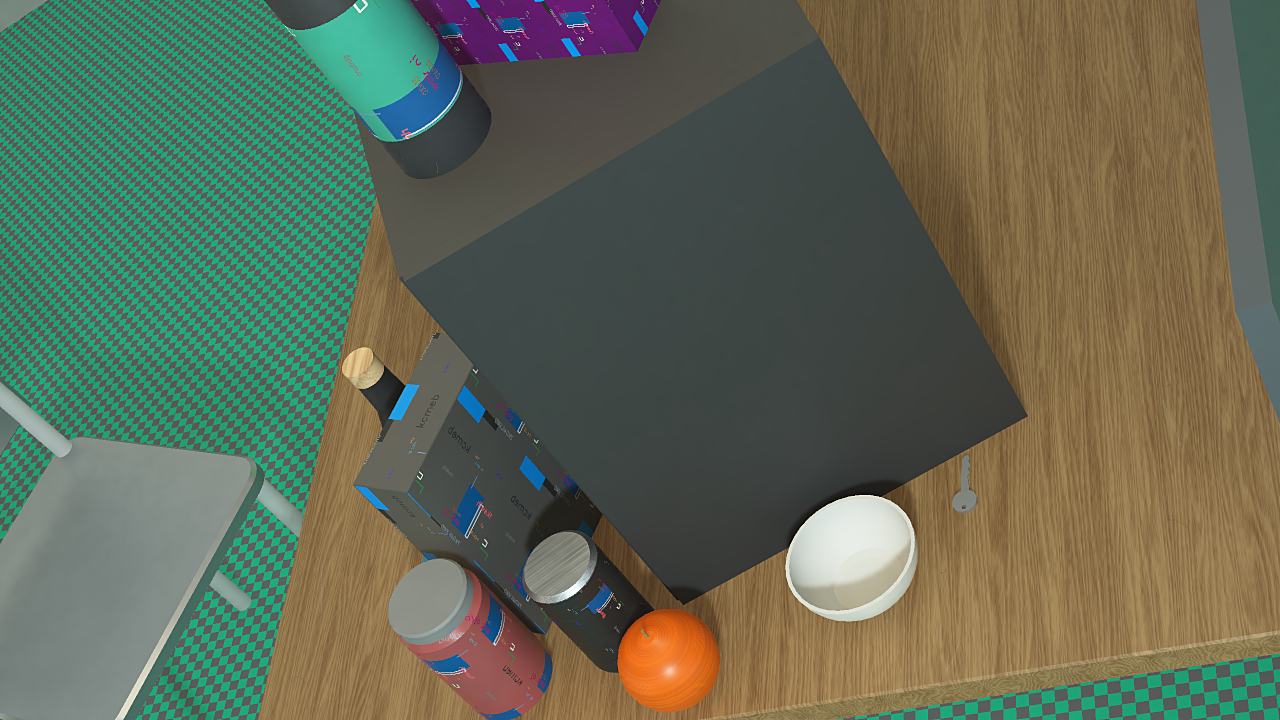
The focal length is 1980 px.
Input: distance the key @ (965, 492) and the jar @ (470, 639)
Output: approximately 0.40 metres
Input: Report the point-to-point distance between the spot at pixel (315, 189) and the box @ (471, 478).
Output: approximately 2.37 metres
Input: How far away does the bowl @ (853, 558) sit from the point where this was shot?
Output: approximately 1.56 metres
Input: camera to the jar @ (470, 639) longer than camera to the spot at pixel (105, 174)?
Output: no
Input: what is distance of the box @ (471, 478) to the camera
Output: approximately 1.57 metres
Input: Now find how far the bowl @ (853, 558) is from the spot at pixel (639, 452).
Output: approximately 0.21 metres
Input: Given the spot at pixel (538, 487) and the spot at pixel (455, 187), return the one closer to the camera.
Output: the spot at pixel (455, 187)
